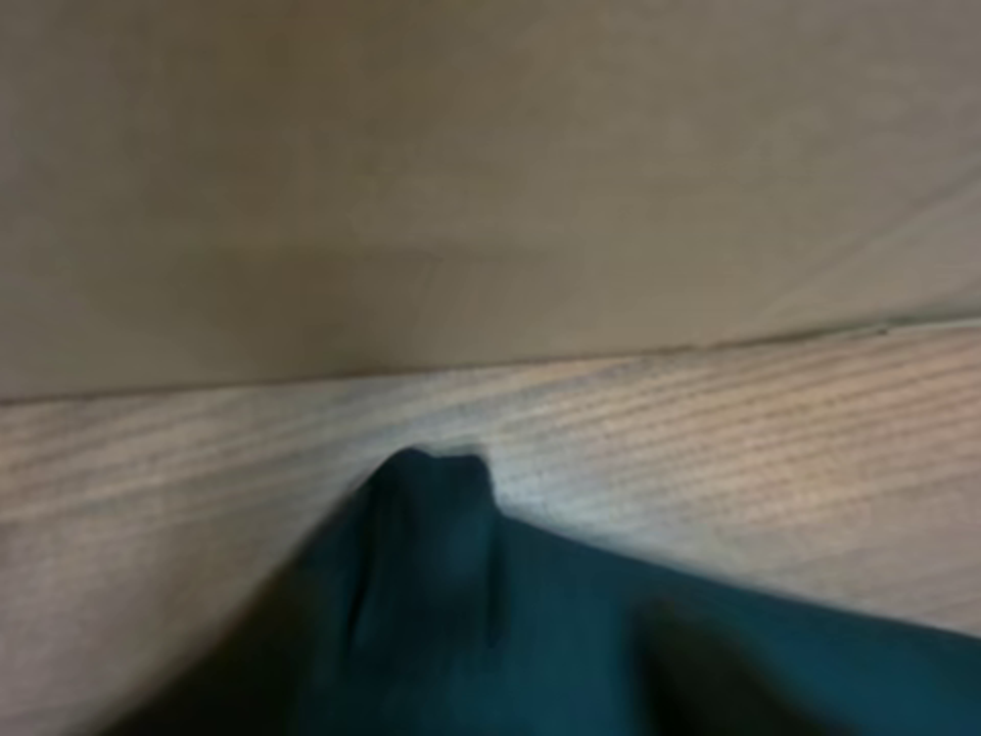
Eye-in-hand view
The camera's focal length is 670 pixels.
**Left or right of the gripper: the dark fabric seen at (444, 622)?**
left

**From the tips of the fingers, how far forward along the approach axis is the dark fabric seen at (444, 622) in cm? Number only.**
10.1

**Which vertical adjustment, up or down in the camera picture, aims the jaws straight at the dark fabric seen at (444, 622)?**
down

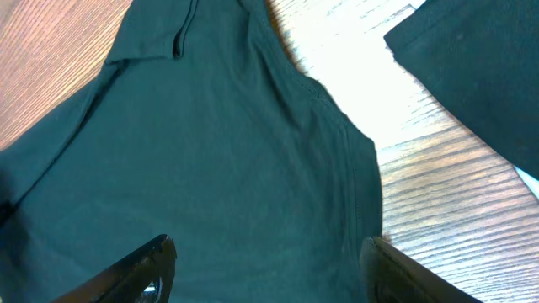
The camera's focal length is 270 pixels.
**Left or right of the gripper: the dark fabric seen at (203, 148)?**
left

**From the tips of the fingers, how far forward along the approach axis is the dark fabric seen at (203, 148) in cm? Number only.**
18.2

